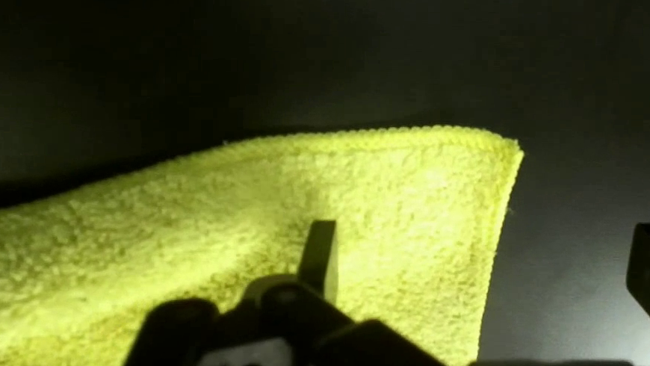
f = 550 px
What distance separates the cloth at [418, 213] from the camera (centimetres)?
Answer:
Looks like 17.0 centimeters.
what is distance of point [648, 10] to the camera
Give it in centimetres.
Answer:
That's 17.7 centimeters.
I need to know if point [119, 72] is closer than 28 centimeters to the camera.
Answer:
yes
